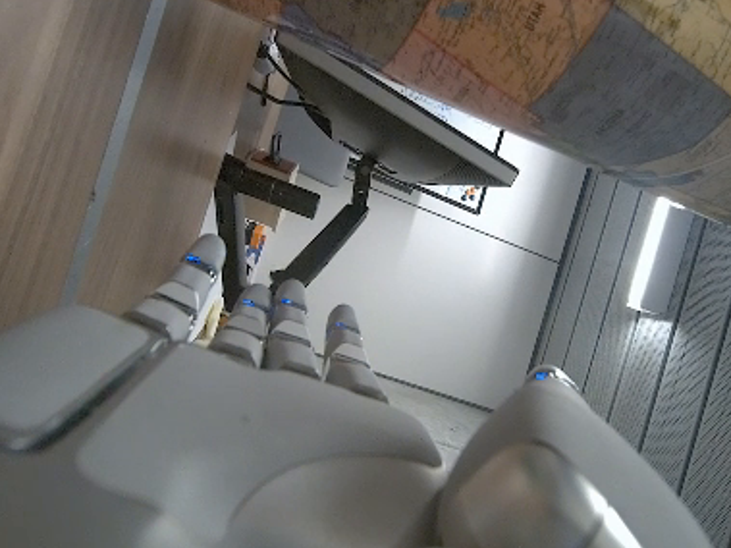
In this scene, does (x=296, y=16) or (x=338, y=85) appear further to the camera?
(x=338, y=85)

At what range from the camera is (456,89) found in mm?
234

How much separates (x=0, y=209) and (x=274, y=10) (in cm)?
15.5

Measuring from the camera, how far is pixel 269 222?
1083 mm

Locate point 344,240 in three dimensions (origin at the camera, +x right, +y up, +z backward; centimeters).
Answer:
(-4.0, 6.1, -82.9)

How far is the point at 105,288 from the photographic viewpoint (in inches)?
12.81

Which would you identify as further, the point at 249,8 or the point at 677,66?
the point at 249,8

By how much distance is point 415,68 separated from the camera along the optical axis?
23.0 centimetres

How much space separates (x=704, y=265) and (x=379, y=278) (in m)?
1.42

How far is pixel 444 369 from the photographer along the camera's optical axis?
7.745ft

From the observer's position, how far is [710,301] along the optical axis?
1.48m

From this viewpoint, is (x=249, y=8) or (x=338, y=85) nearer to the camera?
(x=249, y=8)

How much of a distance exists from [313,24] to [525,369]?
245.6 centimetres

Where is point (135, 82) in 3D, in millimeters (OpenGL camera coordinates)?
(-144, 112, -275)

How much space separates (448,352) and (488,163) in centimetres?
187.5

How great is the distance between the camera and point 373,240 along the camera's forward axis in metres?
2.28

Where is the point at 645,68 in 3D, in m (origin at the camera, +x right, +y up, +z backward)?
(0.139, 0.094, -0.204)

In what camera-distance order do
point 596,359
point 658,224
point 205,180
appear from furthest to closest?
point 596,359 → point 658,224 → point 205,180

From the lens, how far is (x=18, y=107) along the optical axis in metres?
0.19

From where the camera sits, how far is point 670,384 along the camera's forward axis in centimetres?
154.5

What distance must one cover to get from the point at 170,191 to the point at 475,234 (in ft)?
6.88

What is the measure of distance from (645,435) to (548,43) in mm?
1826

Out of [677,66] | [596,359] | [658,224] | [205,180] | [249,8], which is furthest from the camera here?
[596,359]
